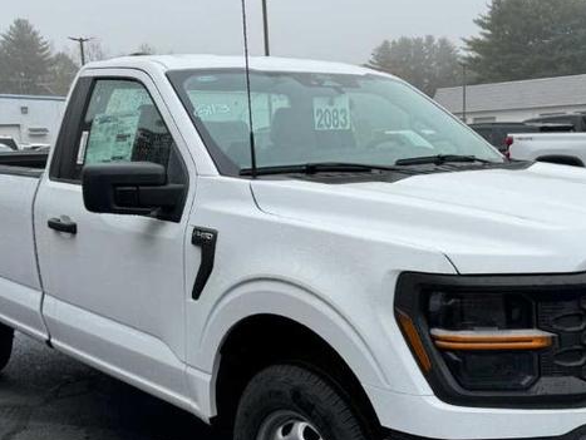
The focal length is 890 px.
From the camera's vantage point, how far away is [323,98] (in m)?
4.28

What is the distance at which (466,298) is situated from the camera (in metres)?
2.61

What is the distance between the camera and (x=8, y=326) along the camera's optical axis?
18.9 feet

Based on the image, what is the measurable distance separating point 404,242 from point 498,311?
36 cm

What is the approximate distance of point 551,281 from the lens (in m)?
2.55

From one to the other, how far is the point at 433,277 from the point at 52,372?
4453mm

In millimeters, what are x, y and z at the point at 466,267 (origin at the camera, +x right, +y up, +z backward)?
(505, -139, -2574)

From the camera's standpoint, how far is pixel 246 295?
3.22m

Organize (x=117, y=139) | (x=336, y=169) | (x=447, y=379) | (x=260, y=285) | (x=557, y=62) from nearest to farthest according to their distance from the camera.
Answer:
(x=447, y=379)
(x=260, y=285)
(x=336, y=169)
(x=117, y=139)
(x=557, y=62)

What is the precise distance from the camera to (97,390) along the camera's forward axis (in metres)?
5.93

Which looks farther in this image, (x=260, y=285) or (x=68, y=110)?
(x=68, y=110)

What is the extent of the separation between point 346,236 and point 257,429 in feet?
2.96

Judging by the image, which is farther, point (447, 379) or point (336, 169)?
point (336, 169)

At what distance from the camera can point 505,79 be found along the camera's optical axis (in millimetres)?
77524

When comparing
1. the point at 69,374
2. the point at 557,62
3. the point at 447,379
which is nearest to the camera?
the point at 447,379

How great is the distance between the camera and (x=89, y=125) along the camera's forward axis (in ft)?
15.2

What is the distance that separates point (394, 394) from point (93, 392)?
3.67 meters

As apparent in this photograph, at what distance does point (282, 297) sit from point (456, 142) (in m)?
1.73

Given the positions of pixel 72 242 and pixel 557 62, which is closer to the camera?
pixel 72 242

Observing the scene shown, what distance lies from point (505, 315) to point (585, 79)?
54270 mm

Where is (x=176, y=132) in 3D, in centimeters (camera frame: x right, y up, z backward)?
(-49, 37, -386)

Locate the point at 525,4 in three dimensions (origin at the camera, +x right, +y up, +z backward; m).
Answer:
(20.08, 18.58, -77.54)

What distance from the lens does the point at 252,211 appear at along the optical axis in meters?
3.33
